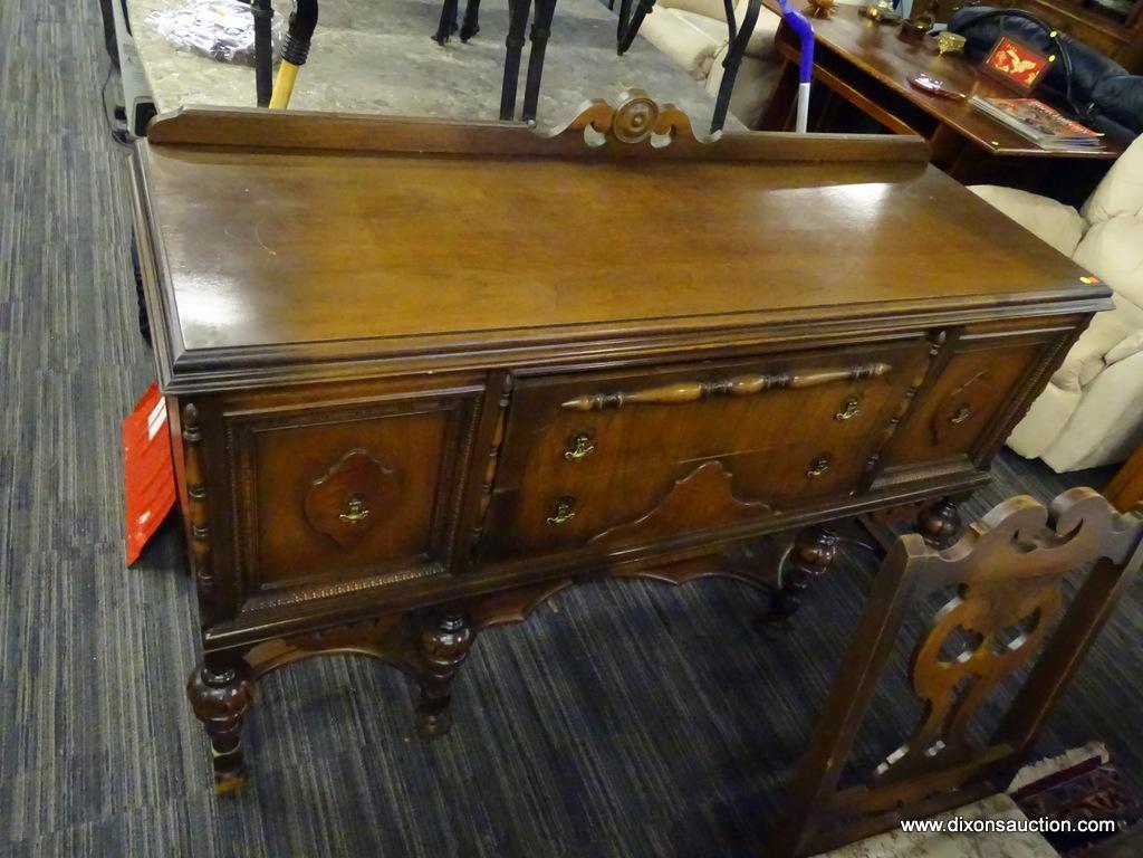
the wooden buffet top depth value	6.9 feet
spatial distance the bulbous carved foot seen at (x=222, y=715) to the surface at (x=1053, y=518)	4.7 feet
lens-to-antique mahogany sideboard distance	6.4 feet
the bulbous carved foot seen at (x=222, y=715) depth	7.2 feet
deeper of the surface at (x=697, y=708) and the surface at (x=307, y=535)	the surface at (x=697, y=708)
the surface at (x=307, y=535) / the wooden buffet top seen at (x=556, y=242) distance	2.1 feet
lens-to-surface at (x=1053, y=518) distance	5.9 feet
